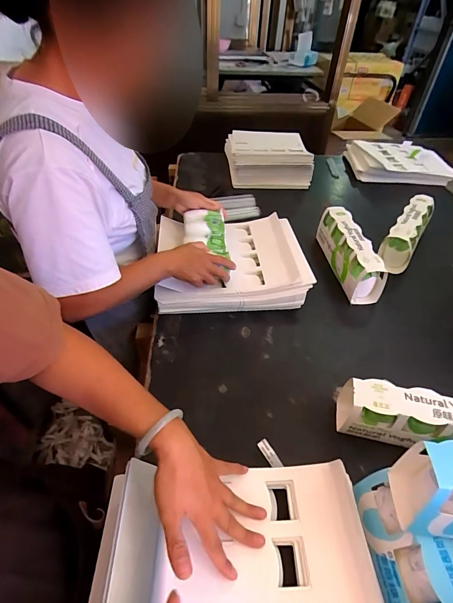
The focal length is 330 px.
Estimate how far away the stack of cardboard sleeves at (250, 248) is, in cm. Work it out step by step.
Endpoints: (154, 286), (316, 281)
Physical span ≈ 39.1 cm
Span in the image = √((316 - 154)² + (286 - 281)²) = 162 px
Distance from the camera = focal length × physical span / span in the image = 330 × 39.1 / 162 = 79.6 cm
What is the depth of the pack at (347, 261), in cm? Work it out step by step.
Endpoints: (327, 207), (377, 301)
Physical span ≈ 26.4 cm
Span in the image = √((377 - 327)² + (301 - 207)²) = 106 px
Distance from the camera = focal length × physical span / span in the image = 330 × 26.4 / 106 = 82.2 cm
